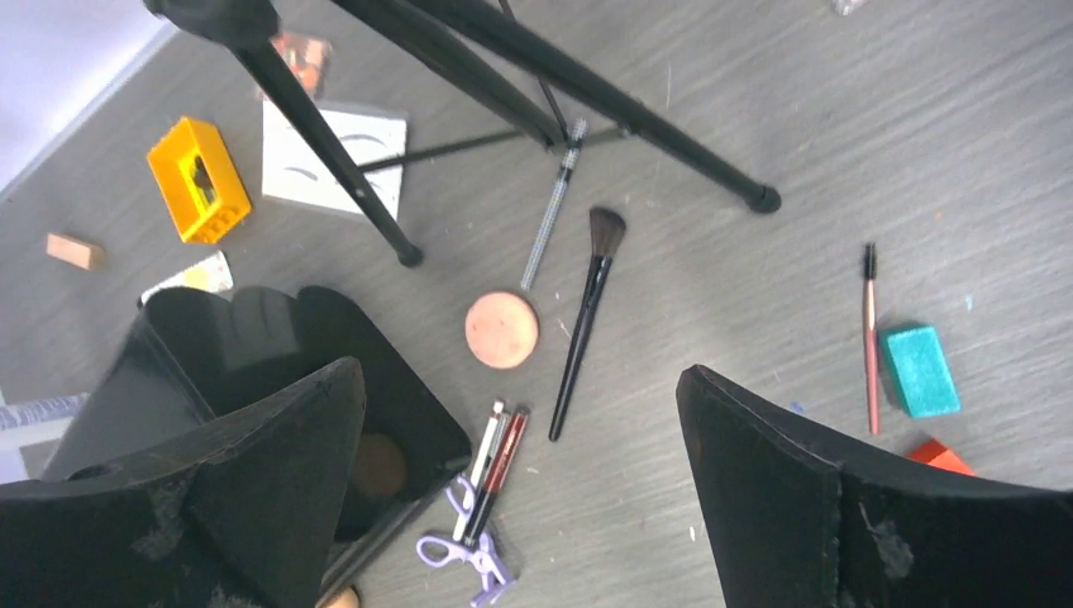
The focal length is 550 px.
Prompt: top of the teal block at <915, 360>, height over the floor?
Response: 25 mm

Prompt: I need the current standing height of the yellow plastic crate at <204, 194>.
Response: 32 mm

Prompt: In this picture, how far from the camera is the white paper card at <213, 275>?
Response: 535 mm

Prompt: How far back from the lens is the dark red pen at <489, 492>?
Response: 418 mm

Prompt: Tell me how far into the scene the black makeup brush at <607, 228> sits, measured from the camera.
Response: 387 mm

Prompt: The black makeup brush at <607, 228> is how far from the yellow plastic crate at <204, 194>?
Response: 401 mm

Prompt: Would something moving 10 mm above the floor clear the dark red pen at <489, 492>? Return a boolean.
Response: false

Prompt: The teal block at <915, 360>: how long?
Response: 52 mm

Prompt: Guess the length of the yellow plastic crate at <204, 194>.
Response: 111 mm

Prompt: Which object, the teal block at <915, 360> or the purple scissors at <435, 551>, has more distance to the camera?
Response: the purple scissors

